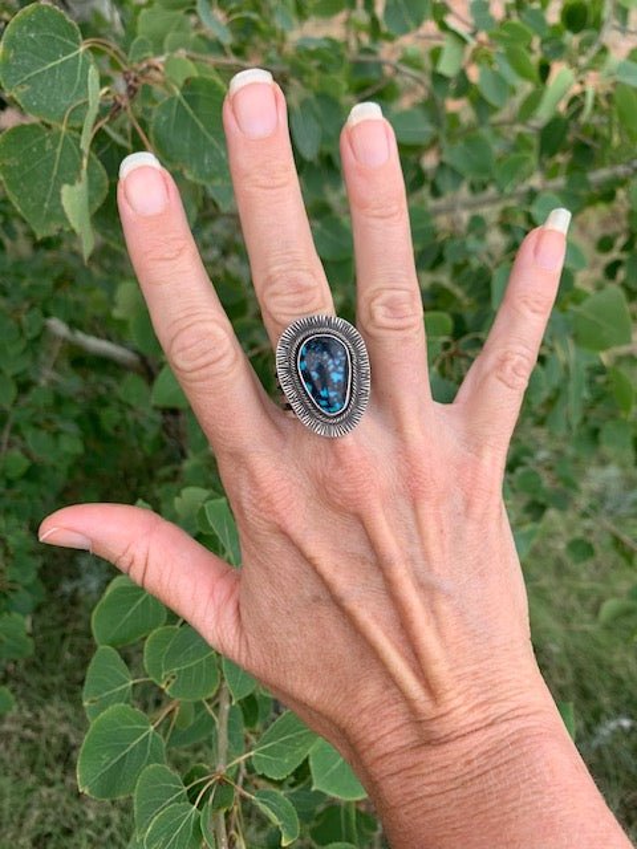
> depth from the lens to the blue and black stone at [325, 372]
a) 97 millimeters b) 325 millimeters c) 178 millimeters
b)
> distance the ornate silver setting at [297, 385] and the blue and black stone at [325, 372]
8 millimeters
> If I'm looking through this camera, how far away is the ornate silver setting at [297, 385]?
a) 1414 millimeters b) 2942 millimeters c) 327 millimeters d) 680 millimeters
c)
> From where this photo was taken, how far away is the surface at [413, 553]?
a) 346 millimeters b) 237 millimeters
a)
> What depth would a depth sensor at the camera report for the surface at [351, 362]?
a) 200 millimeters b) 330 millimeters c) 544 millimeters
b)
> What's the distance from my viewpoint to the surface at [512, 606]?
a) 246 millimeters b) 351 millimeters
b)
